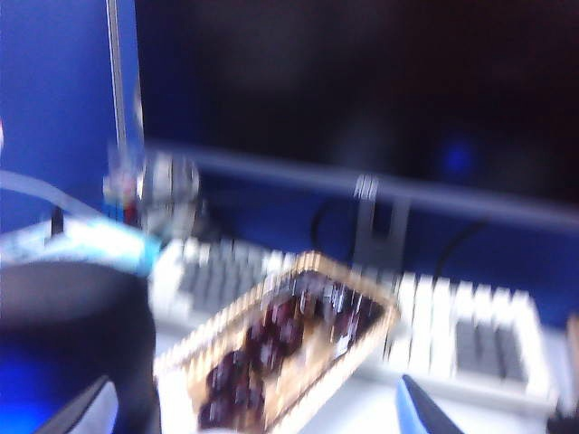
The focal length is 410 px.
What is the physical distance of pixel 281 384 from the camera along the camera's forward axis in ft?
1.16

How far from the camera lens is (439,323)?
1.421ft

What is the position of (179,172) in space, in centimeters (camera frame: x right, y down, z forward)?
(-17.0, -6.4, 60.9)

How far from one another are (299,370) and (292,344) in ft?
0.09

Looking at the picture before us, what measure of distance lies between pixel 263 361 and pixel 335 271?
0.13 metres

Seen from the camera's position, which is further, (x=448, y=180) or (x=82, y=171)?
(x=82, y=171)

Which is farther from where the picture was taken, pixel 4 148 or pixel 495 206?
pixel 4 148

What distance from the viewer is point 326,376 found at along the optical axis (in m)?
0.35

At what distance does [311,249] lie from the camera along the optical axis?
637mm

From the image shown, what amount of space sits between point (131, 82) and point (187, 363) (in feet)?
1.77

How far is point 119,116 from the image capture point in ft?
2.43

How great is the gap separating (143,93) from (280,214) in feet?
0.84

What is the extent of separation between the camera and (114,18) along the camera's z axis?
69.4cm

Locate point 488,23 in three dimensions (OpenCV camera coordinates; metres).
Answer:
(0.163, -0.162, 0.347)

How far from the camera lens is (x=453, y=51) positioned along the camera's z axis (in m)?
0.36

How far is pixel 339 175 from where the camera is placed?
44.0 cm

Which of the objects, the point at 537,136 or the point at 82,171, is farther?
the point at 82,171

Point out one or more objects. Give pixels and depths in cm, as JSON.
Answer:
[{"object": "keyboard", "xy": [470, 339], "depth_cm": 41.0}]
